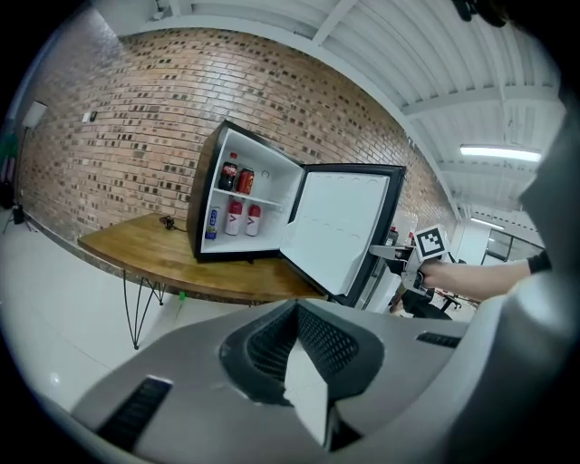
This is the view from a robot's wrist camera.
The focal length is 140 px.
**Question:** Distance from camera: which is greater, the fridge at (240,204) or the door at (341,227)?
(A) the fridge
(B) the door
**Answer:** A

**Question:** Distance from camera: which is greater, the spot at pixel (412,262) or the spot at pixel (270,123)?
(A) the spot at pixel (270,123)
(B) the spot at pixel (412,262)
**Answer:** A

**Question:** Distance from camera: which is greater, the spot at pixel (347,275) or the spot at pixel (168,206)?
(A) the spot at pixel (347,275)
(B) the spot at pixel (168,206)
**Answer:** B

